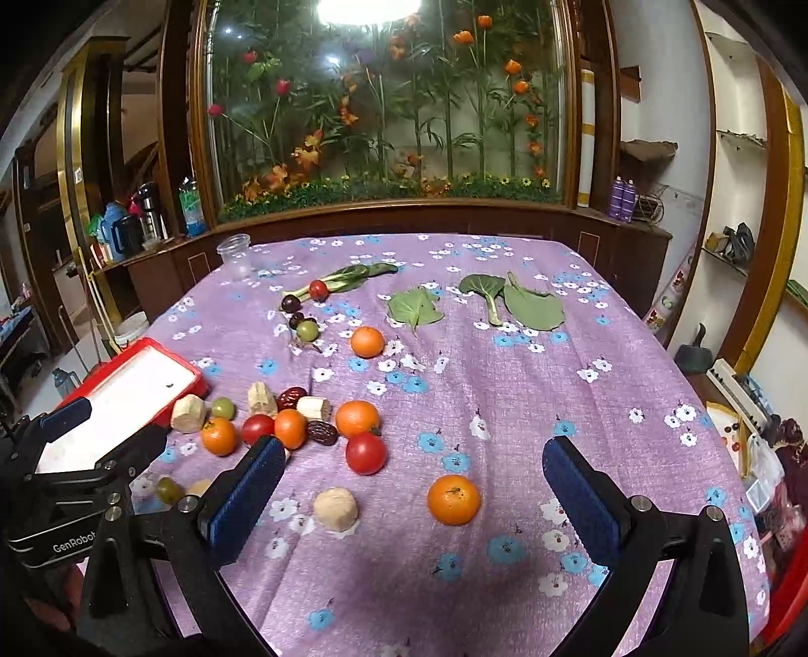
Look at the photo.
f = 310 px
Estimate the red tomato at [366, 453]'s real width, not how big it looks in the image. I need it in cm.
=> roughly 3.1 cm
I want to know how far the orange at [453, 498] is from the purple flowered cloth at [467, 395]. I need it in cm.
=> roughly 11.1 cm
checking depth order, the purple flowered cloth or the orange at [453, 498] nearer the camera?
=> the orange
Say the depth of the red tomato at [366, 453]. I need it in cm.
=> roughly 21.7 cm
